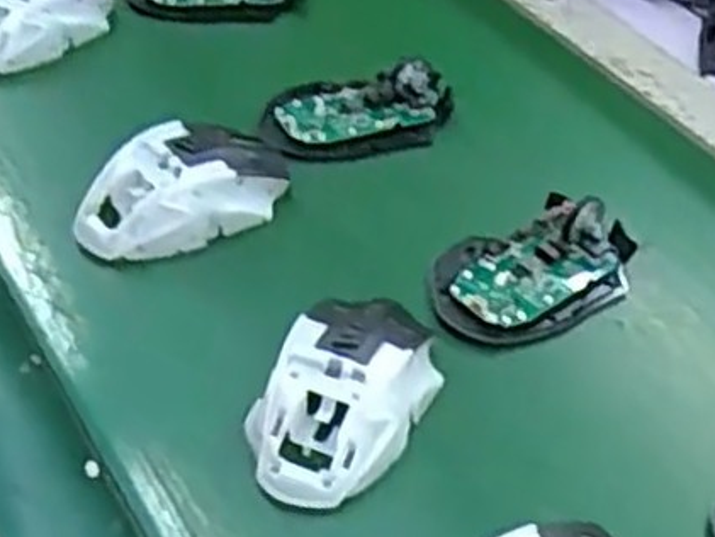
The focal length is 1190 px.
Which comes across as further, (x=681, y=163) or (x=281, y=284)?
(x=681, y=163)

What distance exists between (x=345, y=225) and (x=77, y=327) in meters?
0.151

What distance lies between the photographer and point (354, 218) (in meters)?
0.646

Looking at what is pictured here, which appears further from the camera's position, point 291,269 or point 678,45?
point 678,45

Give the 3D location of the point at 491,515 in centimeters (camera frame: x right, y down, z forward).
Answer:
(5.7, 10.5, 50.5)

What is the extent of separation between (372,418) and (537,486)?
0.262ft

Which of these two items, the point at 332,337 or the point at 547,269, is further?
the point at 547,269

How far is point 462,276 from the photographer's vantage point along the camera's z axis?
0.594m

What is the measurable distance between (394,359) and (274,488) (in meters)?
0.077

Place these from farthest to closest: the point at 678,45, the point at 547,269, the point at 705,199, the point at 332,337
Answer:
1. the point at 678,45
2. the point at 705,199
3. the point at 547,269
4. the point at 332,337

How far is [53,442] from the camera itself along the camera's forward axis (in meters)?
0.509

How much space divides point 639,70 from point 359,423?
1.260 feet

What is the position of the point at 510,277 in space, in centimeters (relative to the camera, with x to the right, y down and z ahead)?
(7.7, 0.5, 59.3)

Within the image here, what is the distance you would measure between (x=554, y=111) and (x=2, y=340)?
360mm

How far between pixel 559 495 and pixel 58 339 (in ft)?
0.803

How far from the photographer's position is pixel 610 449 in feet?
1.749

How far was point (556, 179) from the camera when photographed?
0.679 m

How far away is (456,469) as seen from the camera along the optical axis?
20.48 inches

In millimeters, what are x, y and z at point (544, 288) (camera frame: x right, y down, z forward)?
(93, 10, 591)

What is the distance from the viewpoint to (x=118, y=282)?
0.607 m

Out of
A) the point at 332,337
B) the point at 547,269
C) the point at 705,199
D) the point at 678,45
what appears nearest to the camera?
the point at 332,337

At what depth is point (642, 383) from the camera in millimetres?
560

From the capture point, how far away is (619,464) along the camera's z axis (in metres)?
0.527
